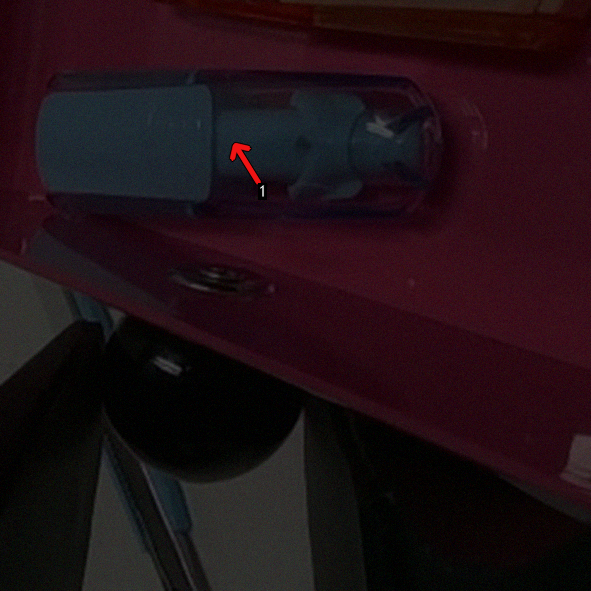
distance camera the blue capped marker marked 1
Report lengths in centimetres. approximately 13.8cm
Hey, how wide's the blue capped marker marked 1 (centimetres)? approximately 2.1cm
